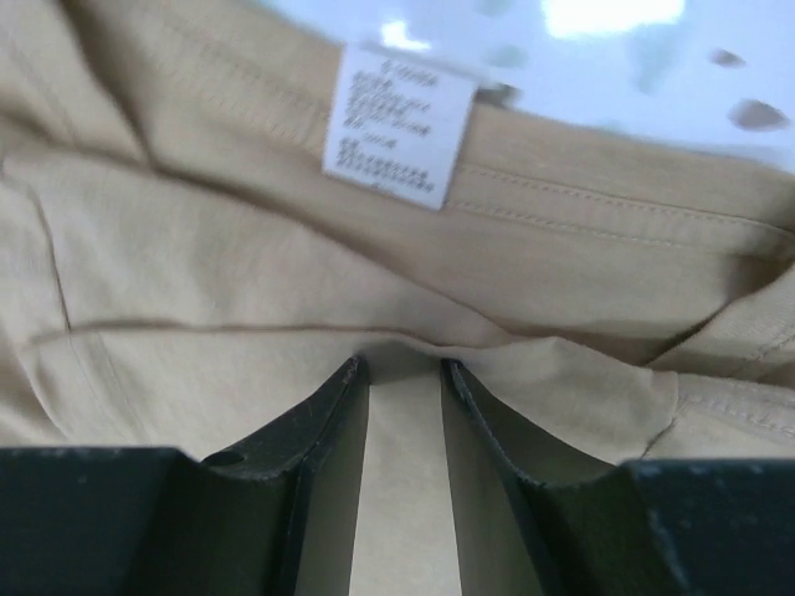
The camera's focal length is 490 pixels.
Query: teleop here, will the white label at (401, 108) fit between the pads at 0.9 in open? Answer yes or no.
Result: No.
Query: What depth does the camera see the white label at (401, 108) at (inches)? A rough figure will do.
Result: About 5 in.
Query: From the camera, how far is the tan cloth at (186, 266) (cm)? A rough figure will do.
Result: About 14 cm.
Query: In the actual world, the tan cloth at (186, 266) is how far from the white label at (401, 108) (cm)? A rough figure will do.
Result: About 8 cm.
